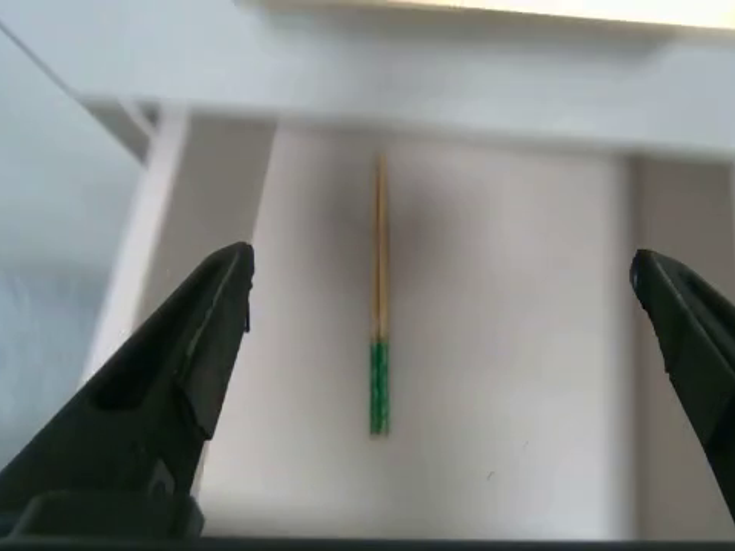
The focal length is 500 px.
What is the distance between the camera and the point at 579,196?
436 millimetres

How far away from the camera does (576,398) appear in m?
0.384

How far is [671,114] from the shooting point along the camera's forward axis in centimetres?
22.5

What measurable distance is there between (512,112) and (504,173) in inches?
8.50

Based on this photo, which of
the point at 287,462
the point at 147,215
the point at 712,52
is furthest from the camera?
the point at 287,462

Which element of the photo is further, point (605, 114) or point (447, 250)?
point (447, 250)

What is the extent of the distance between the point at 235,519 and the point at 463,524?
0.557ft

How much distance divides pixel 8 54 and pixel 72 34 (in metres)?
0.047

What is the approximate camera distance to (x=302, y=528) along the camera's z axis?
37.0 cm

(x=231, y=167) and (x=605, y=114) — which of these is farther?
(x=231, y=167)

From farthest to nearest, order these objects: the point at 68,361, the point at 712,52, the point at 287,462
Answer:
the point at 68,361
the point at 287,462
the point at 712,52

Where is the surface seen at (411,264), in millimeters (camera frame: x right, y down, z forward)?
(38, -10, 431)

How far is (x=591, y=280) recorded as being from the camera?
0.410 meters

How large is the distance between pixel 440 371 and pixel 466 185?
6.66 inches

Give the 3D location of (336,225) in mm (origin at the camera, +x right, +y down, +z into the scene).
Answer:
(-27, -44, 445)

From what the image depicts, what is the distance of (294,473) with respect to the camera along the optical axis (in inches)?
15.35

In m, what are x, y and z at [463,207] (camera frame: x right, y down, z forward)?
(0.086, -0.061, 0.444)

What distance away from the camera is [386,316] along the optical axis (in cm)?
41.5

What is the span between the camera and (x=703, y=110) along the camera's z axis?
0.220m

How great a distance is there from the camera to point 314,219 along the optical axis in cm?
44.4

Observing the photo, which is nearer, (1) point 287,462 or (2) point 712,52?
(2) point 712,52

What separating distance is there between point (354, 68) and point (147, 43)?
0.093 metres

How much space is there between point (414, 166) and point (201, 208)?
20.6 centimetres
